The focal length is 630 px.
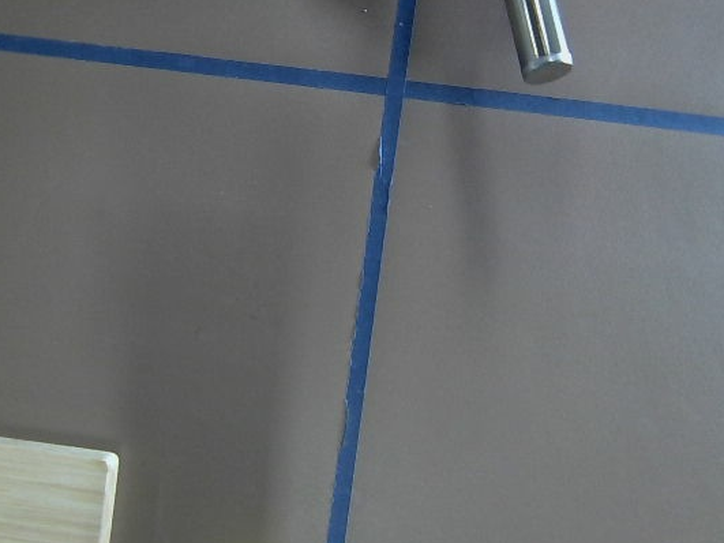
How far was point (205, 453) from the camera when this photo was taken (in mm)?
359

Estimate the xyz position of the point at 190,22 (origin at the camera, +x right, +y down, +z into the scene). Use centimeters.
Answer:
(-10.0, -14.5, 35.8)

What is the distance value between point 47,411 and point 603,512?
0.321 meters

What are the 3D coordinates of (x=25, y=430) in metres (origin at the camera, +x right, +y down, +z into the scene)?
(-0.194, 0.092, 0.358)

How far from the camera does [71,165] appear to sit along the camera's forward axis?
0.358m

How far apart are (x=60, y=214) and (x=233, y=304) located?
0.114 metres

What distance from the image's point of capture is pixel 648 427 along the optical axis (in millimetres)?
363

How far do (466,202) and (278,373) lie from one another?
145 millimetres

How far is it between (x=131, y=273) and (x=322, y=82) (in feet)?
0.510

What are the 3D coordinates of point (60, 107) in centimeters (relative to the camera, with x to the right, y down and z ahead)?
(-17.5, -9.6, 35.8)

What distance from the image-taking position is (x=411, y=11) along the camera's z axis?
1.181ft

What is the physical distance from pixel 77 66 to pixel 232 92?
0.093 metres

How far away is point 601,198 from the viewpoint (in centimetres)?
36.2

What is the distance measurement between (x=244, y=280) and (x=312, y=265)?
0.040 m

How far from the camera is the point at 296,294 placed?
1.180ft

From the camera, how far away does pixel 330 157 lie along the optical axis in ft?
1.180

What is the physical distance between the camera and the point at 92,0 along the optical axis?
1.174 feet

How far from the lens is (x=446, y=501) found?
1.185 feet
